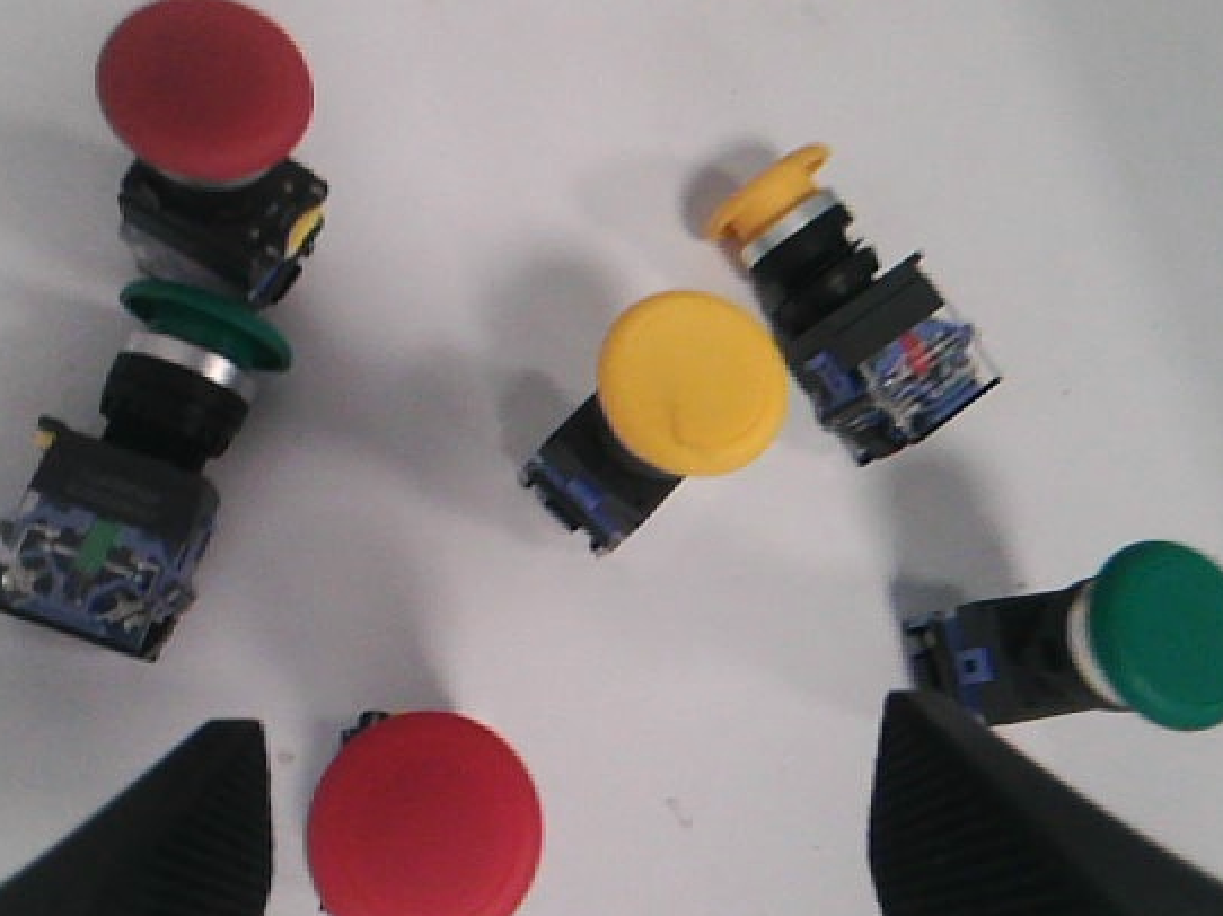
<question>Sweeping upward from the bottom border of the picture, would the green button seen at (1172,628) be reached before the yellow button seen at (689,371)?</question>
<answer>yes</answer>
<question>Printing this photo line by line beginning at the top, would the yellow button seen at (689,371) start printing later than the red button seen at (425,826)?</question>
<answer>no</answer>
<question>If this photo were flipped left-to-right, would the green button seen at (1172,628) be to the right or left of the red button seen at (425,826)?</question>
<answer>left</answer>
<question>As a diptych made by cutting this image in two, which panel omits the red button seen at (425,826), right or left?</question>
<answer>right</answer>
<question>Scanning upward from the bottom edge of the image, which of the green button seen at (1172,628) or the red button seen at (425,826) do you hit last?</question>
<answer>the green button</answer>
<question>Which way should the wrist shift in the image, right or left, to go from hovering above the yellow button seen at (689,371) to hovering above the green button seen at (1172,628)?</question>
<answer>right</answer>
